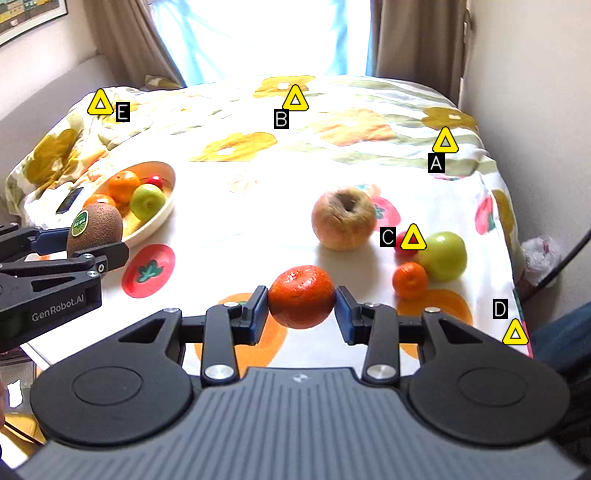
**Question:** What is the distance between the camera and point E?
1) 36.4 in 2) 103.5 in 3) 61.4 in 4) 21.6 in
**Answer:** 1

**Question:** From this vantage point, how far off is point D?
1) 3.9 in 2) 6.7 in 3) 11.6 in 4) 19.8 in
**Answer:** 2

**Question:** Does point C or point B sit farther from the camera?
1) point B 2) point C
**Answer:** 1

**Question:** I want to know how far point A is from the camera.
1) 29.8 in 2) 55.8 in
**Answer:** 1

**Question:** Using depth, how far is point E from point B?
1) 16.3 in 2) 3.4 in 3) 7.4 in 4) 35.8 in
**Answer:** 4

